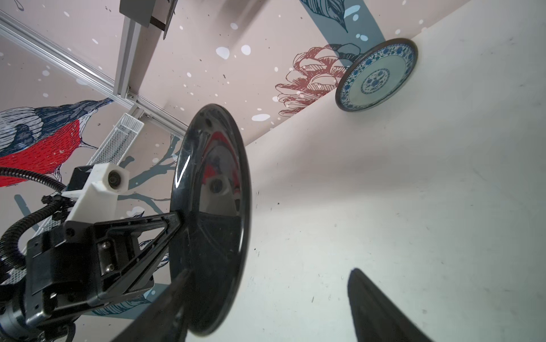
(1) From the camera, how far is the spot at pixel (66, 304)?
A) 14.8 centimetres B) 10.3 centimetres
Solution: A
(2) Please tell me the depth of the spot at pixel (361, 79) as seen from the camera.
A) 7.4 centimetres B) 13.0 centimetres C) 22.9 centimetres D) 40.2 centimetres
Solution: D
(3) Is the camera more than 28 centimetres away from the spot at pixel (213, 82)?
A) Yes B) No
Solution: A
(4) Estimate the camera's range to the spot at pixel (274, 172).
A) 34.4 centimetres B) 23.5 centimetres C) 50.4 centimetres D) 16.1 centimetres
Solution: C
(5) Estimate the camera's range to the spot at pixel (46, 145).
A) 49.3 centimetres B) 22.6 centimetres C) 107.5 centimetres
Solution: A
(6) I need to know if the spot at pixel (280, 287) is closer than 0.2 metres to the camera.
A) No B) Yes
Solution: A
